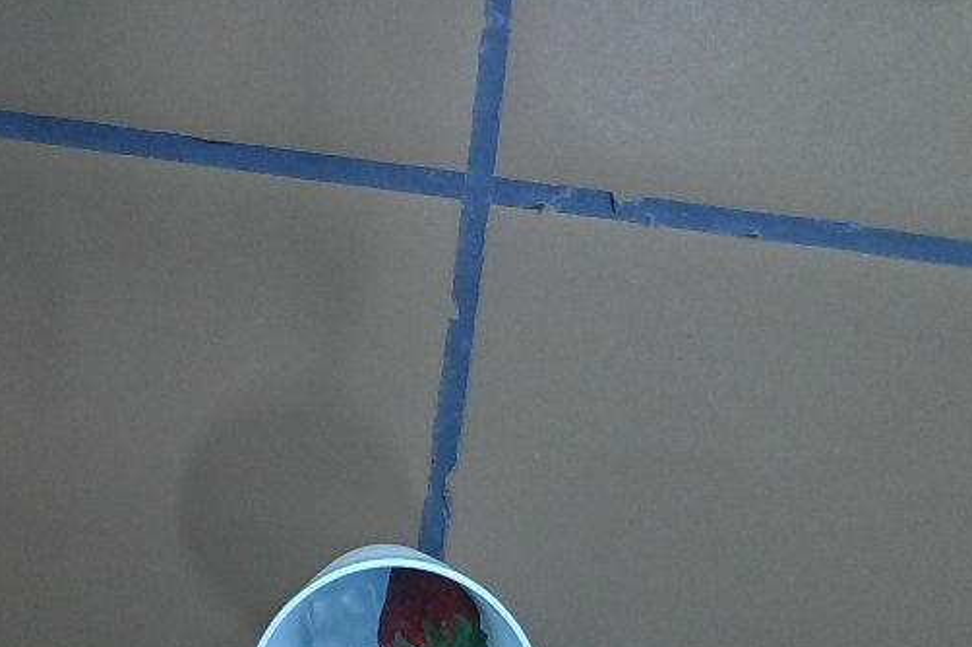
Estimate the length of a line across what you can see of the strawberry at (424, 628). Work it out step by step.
Actual size ≈ 3.7 cm
Edges: (380, 618), (485, 642)
Apparent size = √((485 - 380)² + (642 - 618)²) = 108 px
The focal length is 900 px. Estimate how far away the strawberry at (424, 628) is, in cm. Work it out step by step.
Distance = focal length × actual size / apparent size = 900 × 3.7 / 108 = 30.8 cm
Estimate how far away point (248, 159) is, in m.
0.34
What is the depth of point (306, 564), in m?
0.32
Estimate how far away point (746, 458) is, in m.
0.32
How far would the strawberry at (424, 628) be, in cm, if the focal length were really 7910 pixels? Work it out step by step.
Distance = focal length × actual size / apparent size = 7910 × 3.7 / 108 = 271.0 cm
